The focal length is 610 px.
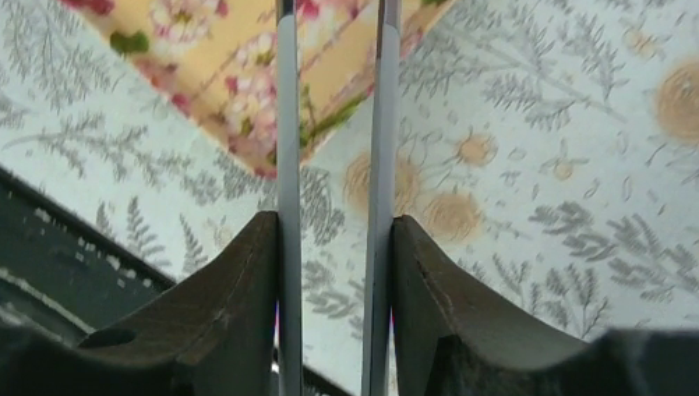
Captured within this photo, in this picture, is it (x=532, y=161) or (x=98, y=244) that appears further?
(x=98, y=244)

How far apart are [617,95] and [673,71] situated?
0.101 feet

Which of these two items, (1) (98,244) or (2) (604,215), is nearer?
(2) (604,215)

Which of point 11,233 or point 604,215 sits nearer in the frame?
point 604,215

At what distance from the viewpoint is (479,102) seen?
32.1 centimetres

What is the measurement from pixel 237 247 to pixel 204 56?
0.754 ft

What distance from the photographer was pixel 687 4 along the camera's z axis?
30.7 cm

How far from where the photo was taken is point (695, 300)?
0.33 metres

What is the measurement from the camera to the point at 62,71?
0.33m

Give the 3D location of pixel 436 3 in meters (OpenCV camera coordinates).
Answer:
(0.045, -0.102, 0.309)

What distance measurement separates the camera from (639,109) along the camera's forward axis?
31.5cm

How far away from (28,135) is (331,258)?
0.614ft

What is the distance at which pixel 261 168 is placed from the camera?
320 mm

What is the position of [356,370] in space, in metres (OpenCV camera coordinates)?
(0.004, 0.096, 0.344)

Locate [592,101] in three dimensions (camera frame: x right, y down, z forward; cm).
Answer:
(12.8, -5.1, 31.7)

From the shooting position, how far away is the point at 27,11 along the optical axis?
331 mm

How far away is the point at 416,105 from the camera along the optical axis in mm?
323

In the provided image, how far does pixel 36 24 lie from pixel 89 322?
17.4 centimetres

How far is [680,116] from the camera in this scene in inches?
12.38

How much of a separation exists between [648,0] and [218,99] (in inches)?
9.17

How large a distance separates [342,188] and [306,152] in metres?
0.03
